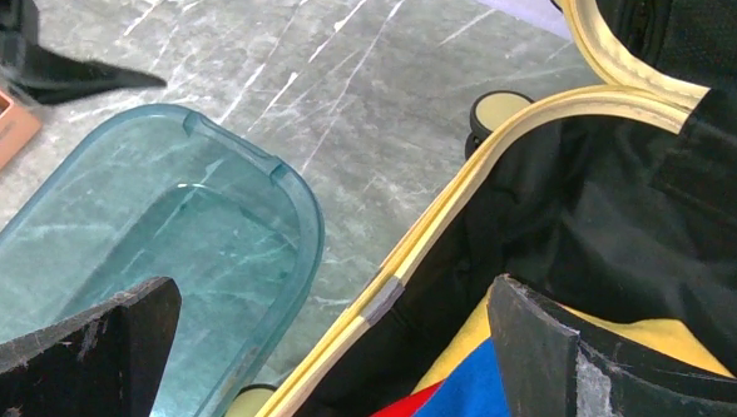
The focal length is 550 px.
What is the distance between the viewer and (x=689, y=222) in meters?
0.37

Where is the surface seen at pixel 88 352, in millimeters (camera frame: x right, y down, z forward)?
(-52, 27, 98)

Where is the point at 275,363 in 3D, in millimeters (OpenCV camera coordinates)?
(-75, 125, 432)

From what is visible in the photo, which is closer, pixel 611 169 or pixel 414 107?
pixel 611 169

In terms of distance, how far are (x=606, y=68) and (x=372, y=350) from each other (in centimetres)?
24.0

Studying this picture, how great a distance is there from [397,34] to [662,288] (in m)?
0.33

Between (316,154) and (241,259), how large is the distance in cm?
11.8

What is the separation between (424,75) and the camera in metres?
0.52

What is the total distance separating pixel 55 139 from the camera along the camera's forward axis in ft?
1.90

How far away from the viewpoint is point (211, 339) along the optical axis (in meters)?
0.45

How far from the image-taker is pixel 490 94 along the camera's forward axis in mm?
435

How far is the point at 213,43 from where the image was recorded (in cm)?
58.8

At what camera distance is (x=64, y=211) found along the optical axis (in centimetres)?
53.8

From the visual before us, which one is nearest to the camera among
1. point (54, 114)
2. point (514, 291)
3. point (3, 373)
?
point (3, 373)

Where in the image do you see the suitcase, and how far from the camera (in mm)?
(414, 258), 325 mm

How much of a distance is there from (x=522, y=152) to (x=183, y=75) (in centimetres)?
38.3

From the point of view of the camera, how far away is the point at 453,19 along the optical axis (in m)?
0.54

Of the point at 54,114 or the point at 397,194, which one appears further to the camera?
the point at 54,114
